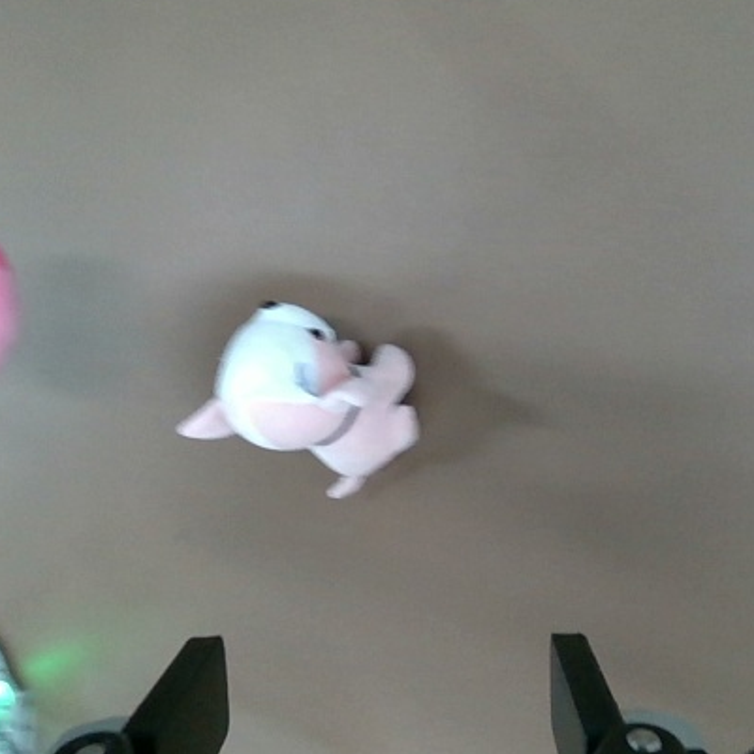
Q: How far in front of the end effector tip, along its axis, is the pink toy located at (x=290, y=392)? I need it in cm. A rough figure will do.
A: ~37 cm
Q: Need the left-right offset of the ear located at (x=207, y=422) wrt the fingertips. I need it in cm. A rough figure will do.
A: left: 16 cm
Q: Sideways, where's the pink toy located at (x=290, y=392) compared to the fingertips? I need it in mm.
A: left: 90 mm
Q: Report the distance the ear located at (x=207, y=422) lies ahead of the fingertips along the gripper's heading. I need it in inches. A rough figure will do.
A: ~16 in
